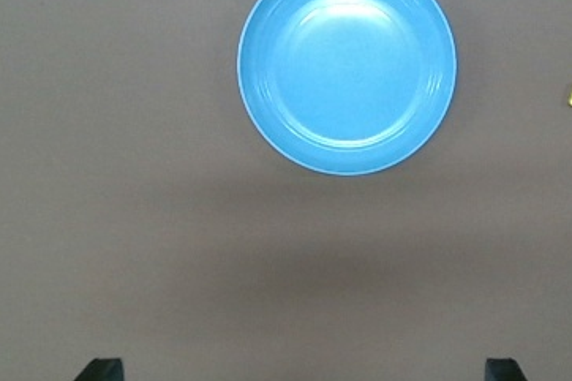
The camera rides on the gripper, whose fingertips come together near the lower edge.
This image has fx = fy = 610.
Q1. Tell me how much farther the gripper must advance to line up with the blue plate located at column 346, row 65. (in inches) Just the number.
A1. 16.2

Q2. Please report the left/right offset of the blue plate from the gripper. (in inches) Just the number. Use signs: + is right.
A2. 0.5

